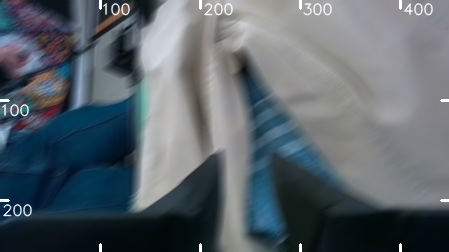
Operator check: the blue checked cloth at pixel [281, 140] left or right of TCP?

Right

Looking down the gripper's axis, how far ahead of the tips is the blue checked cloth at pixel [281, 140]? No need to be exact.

Approximately 78 mm

